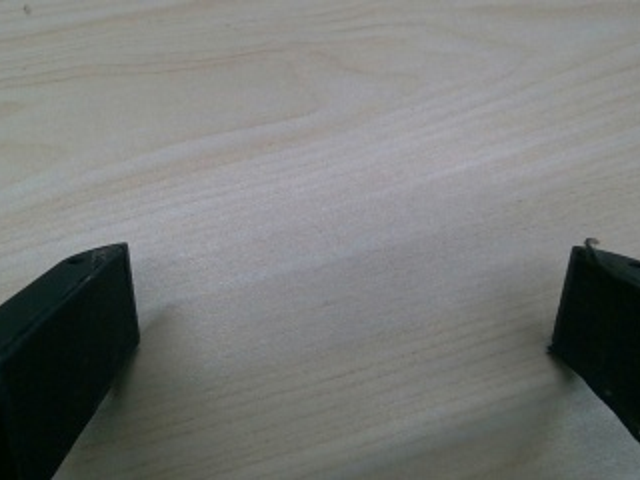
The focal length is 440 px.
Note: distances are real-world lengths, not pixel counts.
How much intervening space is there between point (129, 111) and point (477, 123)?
0.103m

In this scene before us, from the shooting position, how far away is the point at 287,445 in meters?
0.089

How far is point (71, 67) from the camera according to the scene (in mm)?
136

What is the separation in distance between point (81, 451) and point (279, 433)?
42mm

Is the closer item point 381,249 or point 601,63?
point 381,249

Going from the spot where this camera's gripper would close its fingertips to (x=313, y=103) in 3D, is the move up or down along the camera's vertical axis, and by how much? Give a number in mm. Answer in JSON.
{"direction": "up", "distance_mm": 49}

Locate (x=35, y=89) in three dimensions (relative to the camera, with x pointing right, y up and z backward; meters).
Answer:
(-0.089, 0.047, -0.132)

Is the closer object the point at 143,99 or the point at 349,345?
the point at 349,345

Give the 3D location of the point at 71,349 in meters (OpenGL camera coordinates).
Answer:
(-0.038, -0.017, -0.065)

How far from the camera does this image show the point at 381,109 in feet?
0.425

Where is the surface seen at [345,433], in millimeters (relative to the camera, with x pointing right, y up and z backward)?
(5, -40, -91)

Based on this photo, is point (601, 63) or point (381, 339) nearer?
point (381, 339)

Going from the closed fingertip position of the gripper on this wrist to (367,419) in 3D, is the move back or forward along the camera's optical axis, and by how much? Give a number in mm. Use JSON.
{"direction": "back", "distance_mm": 22}

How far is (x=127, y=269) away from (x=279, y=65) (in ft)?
0.279

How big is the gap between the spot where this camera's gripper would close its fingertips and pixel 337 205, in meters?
0.017

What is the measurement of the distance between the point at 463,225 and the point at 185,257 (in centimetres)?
7.1

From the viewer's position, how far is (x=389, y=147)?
123mm

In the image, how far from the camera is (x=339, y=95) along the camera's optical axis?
0.132 m

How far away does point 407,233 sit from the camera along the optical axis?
11.1cm

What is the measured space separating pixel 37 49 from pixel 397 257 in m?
0.135

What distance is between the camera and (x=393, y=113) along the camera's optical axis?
12.9cm

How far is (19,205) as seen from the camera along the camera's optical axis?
113 mm

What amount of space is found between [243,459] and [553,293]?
0.080 m

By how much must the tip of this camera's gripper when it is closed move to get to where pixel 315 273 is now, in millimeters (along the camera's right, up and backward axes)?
(-7, 0, 8)

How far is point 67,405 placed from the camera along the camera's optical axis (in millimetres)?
64
